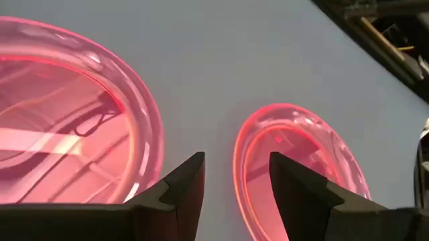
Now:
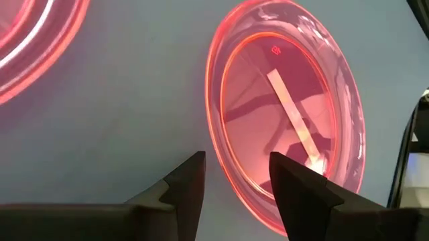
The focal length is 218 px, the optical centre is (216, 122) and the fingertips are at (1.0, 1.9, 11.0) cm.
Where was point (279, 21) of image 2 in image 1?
[280, 119]
